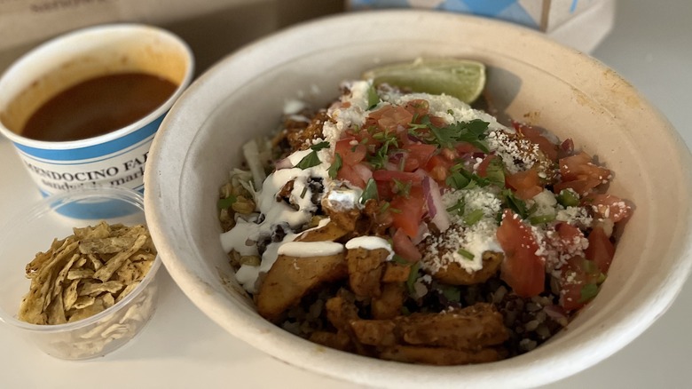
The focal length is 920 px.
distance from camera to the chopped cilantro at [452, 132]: 0.327 meters
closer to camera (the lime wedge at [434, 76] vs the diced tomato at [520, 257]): the diced tomato
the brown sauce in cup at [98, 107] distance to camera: 0.378 meters
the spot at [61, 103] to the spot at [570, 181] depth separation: 0.055 meters
